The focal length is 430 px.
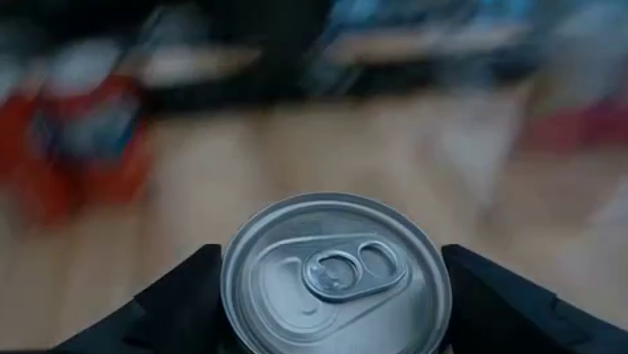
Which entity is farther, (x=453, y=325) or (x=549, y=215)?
(x=549, y=215)

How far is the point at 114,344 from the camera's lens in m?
0.058

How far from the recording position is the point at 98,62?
32.7cm

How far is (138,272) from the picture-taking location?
32.3 centimetres

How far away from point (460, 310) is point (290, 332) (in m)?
0.036

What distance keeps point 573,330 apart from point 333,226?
0.192 feet

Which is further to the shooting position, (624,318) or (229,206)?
(229,206)

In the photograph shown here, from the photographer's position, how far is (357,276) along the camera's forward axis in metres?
0.103

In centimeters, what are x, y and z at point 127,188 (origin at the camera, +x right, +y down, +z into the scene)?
(-16.2, 1.0, 36.4)

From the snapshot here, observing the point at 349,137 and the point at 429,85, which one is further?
the point at 429,85

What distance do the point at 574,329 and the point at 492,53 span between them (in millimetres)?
635

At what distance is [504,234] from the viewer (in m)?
0.369

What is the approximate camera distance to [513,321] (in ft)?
0.232

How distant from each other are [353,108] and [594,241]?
27.7cm

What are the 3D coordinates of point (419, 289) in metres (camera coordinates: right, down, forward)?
(0.023, 0.025, 0.097)

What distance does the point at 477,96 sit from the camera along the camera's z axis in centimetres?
55.3

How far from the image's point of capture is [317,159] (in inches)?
17.35

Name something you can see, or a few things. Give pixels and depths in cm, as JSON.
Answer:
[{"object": "green soda can", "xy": [334, 295], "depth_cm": 10.1}]
